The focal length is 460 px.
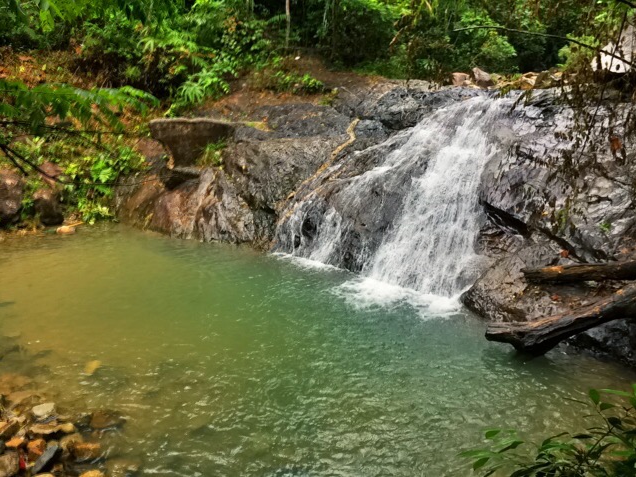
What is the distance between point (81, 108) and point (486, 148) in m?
7.14

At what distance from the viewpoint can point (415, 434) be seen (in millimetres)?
3753

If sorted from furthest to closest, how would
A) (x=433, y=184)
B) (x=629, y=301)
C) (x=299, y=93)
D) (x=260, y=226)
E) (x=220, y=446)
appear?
(x=299, y=93), (x=260, y=226), (x=433, y=184), (x=629, y=301), (x=220, y=446)

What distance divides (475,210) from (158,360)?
515 centimetres

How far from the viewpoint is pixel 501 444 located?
1.41 meters

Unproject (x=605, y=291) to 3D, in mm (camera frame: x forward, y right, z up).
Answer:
(5253, 3300, -608)

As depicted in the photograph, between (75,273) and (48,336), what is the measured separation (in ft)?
7.91

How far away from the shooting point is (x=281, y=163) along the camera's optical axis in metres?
9.90

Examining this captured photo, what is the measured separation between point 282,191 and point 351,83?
15.0 ft

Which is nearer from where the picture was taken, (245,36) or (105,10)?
(105,10)

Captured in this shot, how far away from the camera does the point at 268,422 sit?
12.7ft

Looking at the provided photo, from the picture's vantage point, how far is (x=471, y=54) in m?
14.2

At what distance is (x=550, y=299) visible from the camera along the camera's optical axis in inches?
218

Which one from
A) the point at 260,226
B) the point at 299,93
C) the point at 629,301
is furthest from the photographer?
the point at 299,93

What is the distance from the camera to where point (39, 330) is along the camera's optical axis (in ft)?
18.0

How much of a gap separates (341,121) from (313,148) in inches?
54.1

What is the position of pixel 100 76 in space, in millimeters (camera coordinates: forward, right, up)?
(13923, -6623, 4934)

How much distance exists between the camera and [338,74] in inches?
516

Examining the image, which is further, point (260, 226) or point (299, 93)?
point (299, 93)

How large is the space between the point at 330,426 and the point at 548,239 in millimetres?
4125

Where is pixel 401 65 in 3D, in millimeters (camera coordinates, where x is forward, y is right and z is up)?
(12612, 2303, 4769)

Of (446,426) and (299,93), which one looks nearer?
(446,426)

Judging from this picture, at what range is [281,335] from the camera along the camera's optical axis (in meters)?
5.47
